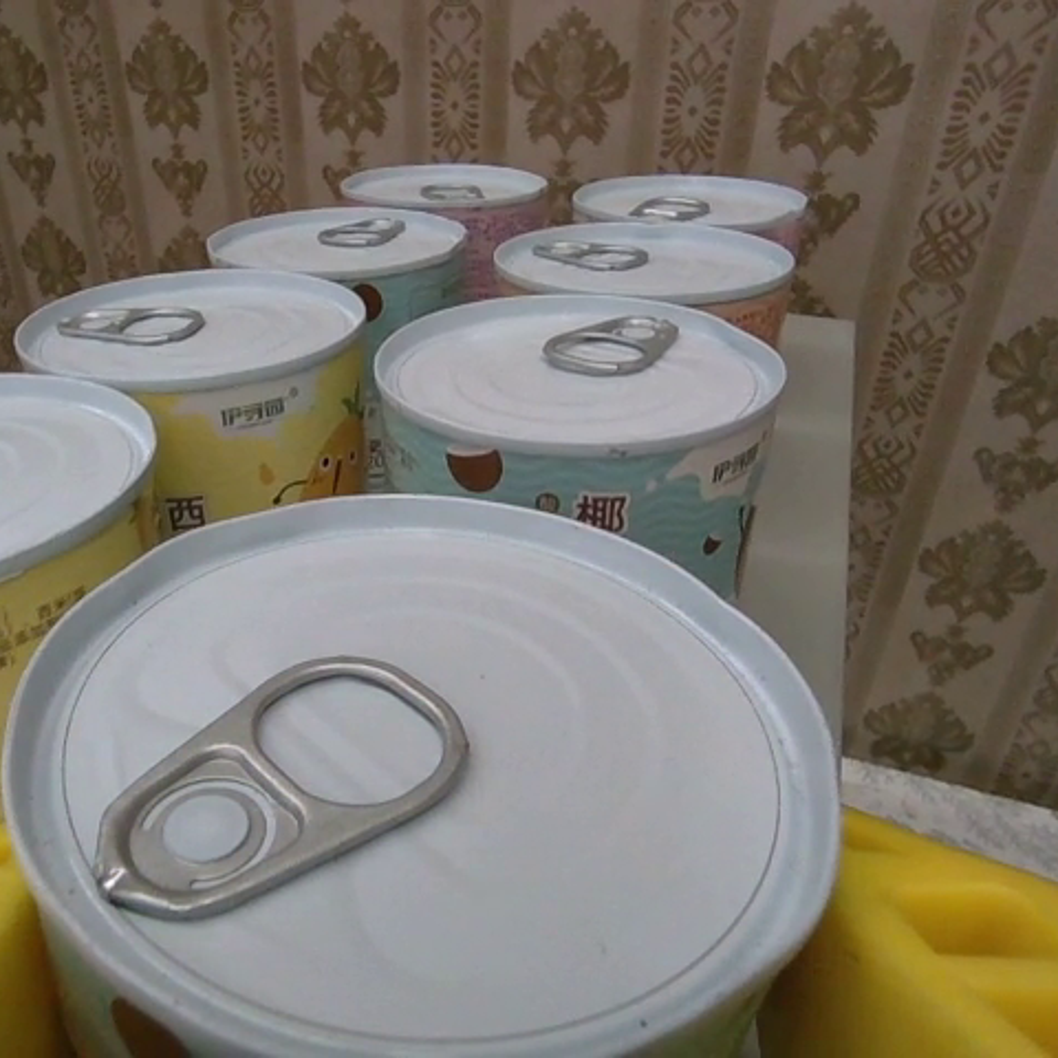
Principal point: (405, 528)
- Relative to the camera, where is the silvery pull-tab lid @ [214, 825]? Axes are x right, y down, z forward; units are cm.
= (-1.5, 2.3, 6.7)
